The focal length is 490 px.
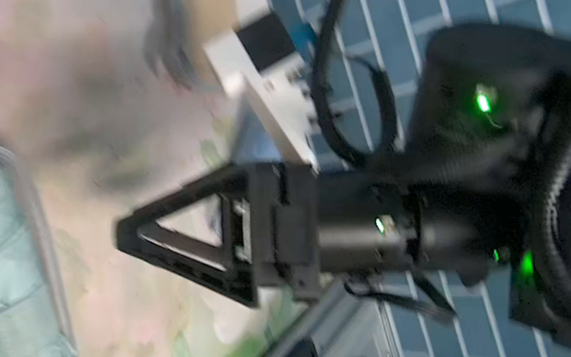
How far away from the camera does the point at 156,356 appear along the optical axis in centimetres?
39.5

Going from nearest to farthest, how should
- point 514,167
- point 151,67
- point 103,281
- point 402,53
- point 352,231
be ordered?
point 514,167, point 352,231, point 103,281, point 151,67, point 402,53

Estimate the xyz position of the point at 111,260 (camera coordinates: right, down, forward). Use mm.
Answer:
(-132, 60, 360)

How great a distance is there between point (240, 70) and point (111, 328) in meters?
0.209

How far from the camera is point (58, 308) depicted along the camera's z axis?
313mm

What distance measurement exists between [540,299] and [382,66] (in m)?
0.442

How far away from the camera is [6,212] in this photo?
0.273 m

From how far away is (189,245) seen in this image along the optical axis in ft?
0.921

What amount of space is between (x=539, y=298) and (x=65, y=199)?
270 millimetres

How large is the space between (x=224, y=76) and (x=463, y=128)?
11.1 centimetres

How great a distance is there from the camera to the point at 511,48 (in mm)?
234

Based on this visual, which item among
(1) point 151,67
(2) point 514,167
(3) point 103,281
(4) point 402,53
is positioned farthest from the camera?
(4) point 402,53

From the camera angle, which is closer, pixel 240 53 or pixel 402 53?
pixel 240 53

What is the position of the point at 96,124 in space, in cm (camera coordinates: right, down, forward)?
(-14.6, -3.8, 35.8)

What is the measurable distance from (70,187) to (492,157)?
0.832 ft

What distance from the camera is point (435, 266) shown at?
0.280 m

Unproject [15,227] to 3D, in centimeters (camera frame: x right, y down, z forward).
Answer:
(-16.7, 3.1, 27.9)

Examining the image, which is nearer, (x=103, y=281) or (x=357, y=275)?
(x=357, y=275)

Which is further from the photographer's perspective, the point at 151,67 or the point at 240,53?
the point at 151,67

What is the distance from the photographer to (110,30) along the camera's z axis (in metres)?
0.379

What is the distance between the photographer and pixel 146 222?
284mm

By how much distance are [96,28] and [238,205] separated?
20.5cm

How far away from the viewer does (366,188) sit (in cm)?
27.6
